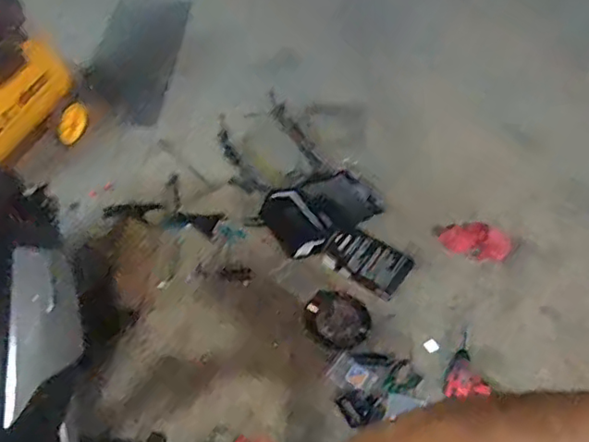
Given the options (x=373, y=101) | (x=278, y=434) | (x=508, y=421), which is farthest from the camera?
(x=373, y=101)

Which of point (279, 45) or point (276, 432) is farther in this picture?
point (279, 45)

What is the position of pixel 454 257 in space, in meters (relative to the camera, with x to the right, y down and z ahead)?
(0.447, 0.102, 1.657)

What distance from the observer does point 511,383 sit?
1399 mm

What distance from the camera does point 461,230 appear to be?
1.609 m

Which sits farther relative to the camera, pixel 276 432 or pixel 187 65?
pixel 187 65

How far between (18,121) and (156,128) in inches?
15.56

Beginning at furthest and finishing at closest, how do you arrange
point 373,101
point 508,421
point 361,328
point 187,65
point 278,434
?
1. point 187,65
2. point 373,101
3. point 361,328
4. point 278,434
5. point 508,421

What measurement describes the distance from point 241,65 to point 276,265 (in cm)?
75.3

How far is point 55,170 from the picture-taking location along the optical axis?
6.002 ft

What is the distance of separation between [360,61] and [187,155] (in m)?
0.594

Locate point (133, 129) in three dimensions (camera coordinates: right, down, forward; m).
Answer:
(-0.498, -0.282, 1.834)

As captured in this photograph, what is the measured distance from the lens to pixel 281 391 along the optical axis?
1.364 meters

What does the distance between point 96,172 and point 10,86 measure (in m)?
0.399

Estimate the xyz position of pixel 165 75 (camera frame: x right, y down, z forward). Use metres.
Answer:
(-0.425, -0.481, 1.958)

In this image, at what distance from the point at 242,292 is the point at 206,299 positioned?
9.3cm

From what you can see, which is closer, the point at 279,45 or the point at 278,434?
the point at 278,434

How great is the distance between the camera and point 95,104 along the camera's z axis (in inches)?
79.34

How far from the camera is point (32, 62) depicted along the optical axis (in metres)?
1.551

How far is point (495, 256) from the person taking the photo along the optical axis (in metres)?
1.608

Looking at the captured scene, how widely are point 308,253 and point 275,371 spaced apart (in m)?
0.369

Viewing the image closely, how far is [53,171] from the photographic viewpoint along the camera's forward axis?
1.823 m

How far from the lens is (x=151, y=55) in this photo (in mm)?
1936
